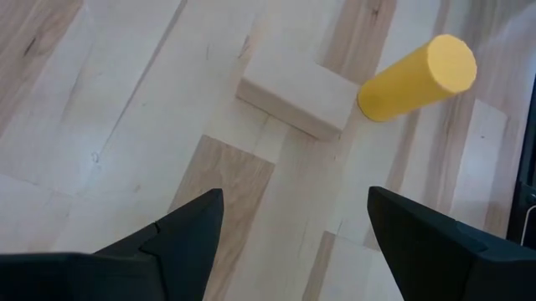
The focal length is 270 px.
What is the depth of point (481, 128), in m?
0.21
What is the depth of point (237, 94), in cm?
16.2
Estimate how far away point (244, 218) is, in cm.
15.6
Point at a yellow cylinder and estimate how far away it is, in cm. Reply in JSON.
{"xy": [434, 73], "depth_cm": 12.7}
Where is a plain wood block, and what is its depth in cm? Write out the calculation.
Location: (287, 86)
Endpoints: (248, 64), (348, 116)
Apparent size = √((348 − 248)² + (116 − 64)²) = 113 px
Physical size ≈ 6.0 cm
Distance from the camera = focal length × physical size ÷ apparent size = 270 × 6.0 ÷ 113 = 14.3 cm
